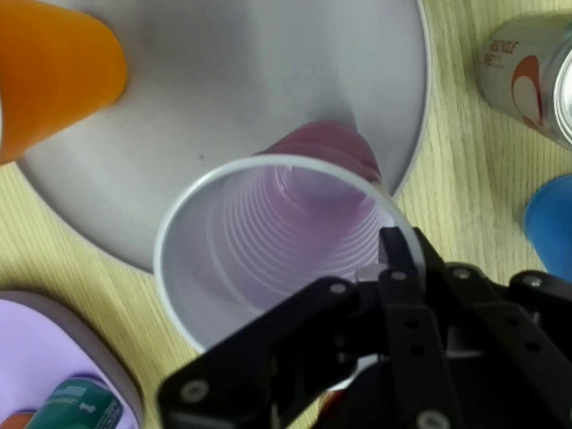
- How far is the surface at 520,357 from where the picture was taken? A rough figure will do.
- 8 cm.
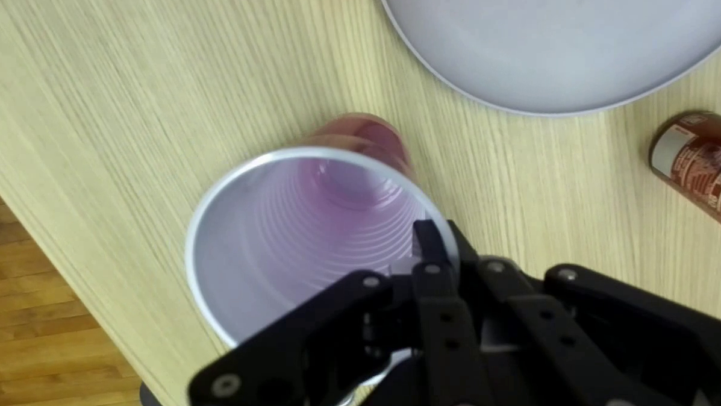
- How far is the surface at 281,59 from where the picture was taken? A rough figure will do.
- 31 cm.
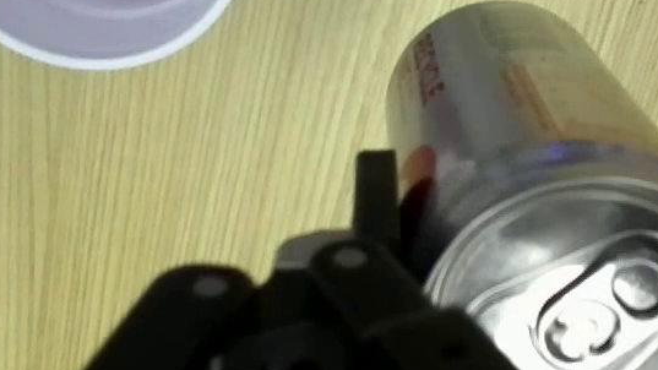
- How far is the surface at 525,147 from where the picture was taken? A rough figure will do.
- 14 cm.
